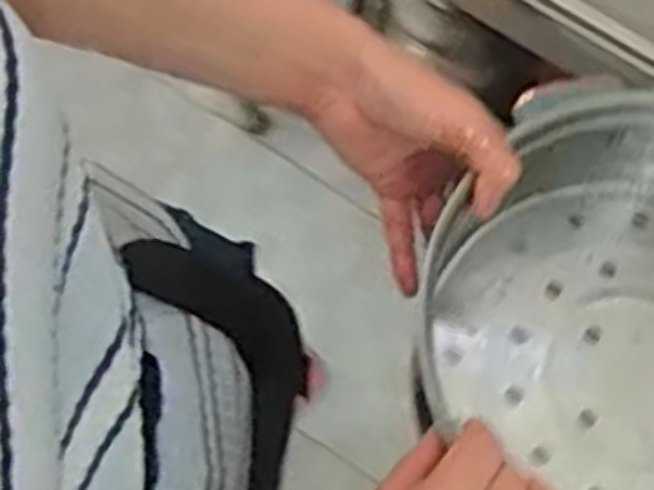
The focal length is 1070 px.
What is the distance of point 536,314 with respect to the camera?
22.94 inches

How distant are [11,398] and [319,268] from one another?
3.773ft

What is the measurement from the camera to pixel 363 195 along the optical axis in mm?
1458

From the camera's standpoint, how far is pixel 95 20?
499 millimetres

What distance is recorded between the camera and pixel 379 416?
1368mm

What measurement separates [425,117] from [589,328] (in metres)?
0.168

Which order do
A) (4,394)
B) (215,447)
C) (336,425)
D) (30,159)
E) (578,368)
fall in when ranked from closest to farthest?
(4,394), (30,159), (215,447), (578,368), (336,425)

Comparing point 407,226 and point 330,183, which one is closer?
point 407,226

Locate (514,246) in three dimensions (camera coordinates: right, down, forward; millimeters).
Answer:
(106, 1, 602)

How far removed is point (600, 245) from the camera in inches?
23.54

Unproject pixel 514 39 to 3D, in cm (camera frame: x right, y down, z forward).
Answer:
(15.9, -17.5, 91.0)

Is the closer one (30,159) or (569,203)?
(30,159)

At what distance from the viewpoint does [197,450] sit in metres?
0.506

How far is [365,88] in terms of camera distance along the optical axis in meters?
0.503

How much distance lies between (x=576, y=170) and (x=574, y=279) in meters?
0.062

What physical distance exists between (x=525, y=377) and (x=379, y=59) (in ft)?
0.624

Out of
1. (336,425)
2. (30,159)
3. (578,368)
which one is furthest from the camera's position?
(336,425)

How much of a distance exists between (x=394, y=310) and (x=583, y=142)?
0.841 metres

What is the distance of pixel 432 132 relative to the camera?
505 mm

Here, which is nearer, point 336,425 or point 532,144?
point 532,144

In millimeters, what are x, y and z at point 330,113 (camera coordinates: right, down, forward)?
(2, -62, 519)

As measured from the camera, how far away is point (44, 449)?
313mm

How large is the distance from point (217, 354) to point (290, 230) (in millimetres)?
928
